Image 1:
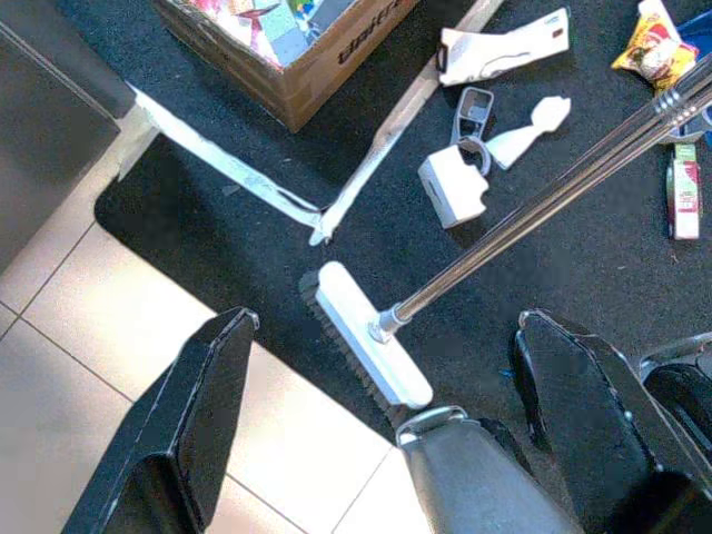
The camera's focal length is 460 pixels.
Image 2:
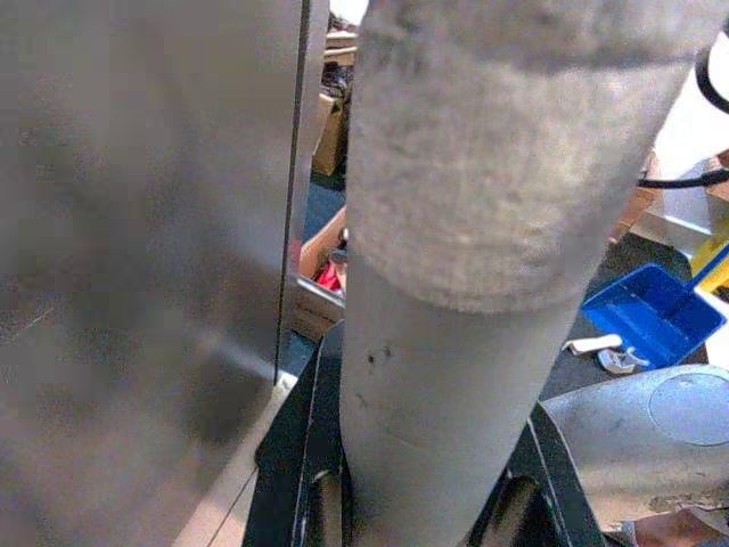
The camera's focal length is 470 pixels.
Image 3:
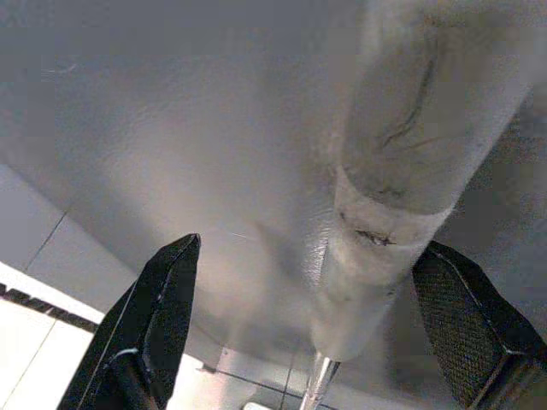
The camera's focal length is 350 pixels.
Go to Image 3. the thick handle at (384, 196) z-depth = 7.9 cm.
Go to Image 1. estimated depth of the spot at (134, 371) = 65.2 cm.
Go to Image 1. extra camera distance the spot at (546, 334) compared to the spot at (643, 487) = 3.0 cm.
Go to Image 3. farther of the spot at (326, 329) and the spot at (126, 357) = The spot at (326, 329).
